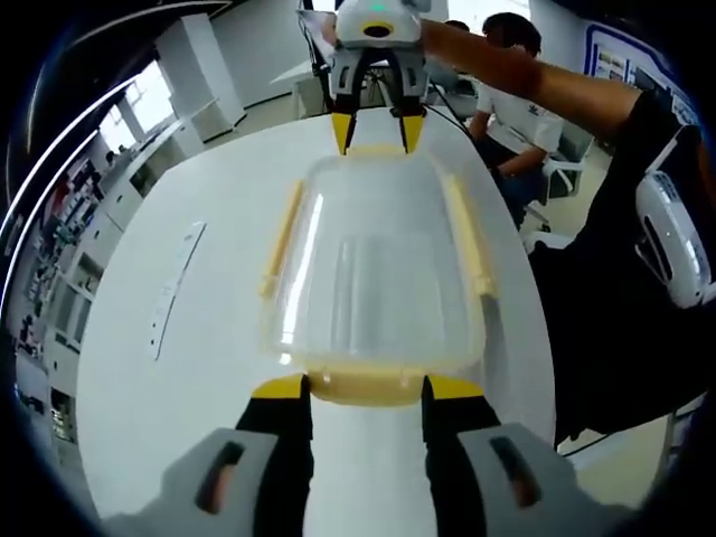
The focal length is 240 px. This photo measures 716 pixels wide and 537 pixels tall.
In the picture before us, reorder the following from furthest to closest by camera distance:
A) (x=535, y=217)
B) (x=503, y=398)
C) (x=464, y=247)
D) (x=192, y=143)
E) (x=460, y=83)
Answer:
(x=192, y=143) → (x=460, y=83) → (x=535, y=217) → (x=503, y=398) → (x=464, y=247)

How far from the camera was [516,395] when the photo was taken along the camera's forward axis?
18.3 centimetres

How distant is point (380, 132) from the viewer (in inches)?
19.39

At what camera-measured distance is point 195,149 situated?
2.09m

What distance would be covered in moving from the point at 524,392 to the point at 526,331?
2.77 inches

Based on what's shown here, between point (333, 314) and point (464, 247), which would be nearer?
point (464, 247)

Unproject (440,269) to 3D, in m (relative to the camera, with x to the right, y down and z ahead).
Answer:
(0.082, 0.002, 0.244)

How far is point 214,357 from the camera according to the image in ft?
0.84

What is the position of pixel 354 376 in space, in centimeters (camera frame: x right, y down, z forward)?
(-0.5, 5.5, 11.0)

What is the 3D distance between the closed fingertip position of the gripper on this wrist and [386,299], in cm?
11.4

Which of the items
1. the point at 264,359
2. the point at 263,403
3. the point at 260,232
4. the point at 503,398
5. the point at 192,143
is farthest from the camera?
the point at 192,143

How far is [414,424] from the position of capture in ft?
0.62

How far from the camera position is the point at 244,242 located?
0.36m

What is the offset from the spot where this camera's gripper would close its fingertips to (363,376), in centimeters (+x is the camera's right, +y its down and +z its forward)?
(0.2, 0.4, -1.5)

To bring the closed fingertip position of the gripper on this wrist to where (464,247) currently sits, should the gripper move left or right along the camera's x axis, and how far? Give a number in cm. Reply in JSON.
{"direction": "right", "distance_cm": 7.2}

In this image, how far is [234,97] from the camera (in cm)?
291.0

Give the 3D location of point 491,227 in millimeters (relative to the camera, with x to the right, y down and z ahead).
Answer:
(184, -57, 300)

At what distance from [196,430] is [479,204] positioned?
53.0cm

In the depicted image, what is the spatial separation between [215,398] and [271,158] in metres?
0.52

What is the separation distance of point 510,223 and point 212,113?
14.354 feet

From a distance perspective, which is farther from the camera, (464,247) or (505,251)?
(505,251)

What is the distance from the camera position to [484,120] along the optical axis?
80.2 centimetres

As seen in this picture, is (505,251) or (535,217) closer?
(505,251)

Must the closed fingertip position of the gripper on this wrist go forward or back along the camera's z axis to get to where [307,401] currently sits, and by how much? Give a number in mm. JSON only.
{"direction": "back", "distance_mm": 35}

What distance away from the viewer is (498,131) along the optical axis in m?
0.79

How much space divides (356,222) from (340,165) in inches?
2.91

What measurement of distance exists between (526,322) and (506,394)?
8.7 cm
